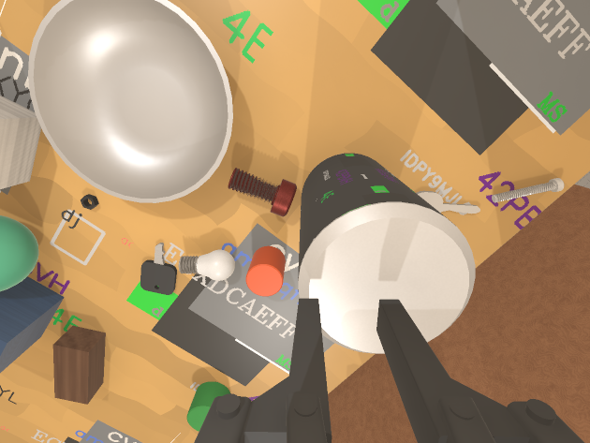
What's the depth to pixel (435, 264) in inches? No need to be exact. Reply in plain English.
Pixel (435, 264) sits about 4 inches away.
I'd like to know the distance between the can at (377, 253) and the key at (444, 207). Measure in inches. No need to be exact. Reply in plain English.
Roughly 6 inches.
Please determine whether pixel (69, 255) is closer to the camera than the bolt at (262, 190). Write 1 for yes and 0 for no.
0
What distance is the bowl at (131, 95) from the camera at in inches? No need to be exact. Reply in plain English.
That's 8 inches.
how far pixel (489, 359) from the bowl at (131, 95)
Measure in inches. No need to be exact. Reply in plain English.
Straight line: 26 inches.
Work out which of the bulb at (209, 265) and the can at (377, 253) is closer to the camera. Reply in plain English.
The can, it seems.
Give the 3D distance separating the bolt at (262, 190) and the bulb at (209, 265). Measure in inches. No need to be exact. Reply in plain English.
I get 3 inches.
